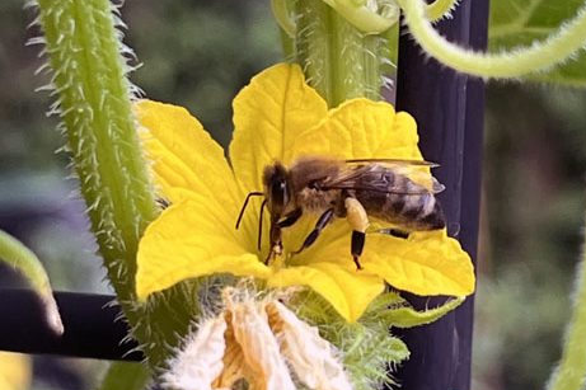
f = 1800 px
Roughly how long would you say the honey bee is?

I'd put the honey bee at 0.6 in.

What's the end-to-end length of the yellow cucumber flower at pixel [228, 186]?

It's 1.0 in long.

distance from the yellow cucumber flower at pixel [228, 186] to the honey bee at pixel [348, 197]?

Roughly 0.4 in in a straight line.

